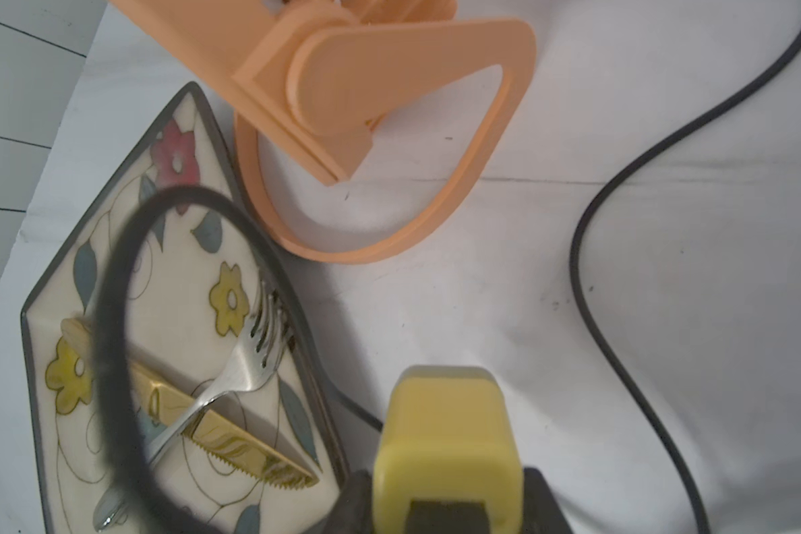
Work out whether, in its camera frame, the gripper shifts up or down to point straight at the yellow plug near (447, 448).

up

